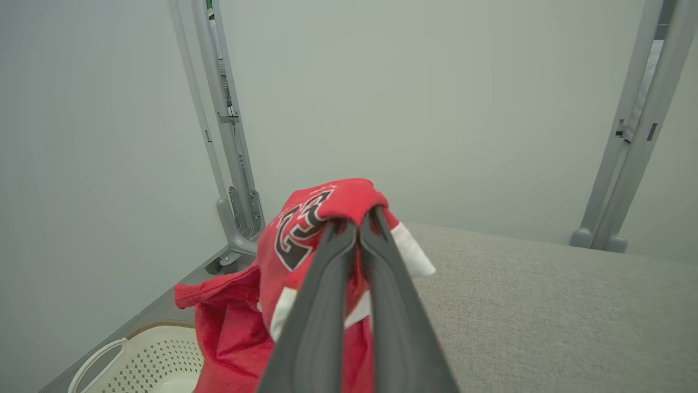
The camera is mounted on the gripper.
> Please give distance of the white perforated basket located at 158,355 from pixel 577,295. In m, please. Digits only.
0.777
> Work out which of the white perforated basket located at 158,355 and pixel 552,346 is closer to the camera.
pixel 552,346
> What's the z-distance of pixel 577,295 from the camera, in m? Digits only.
0.292
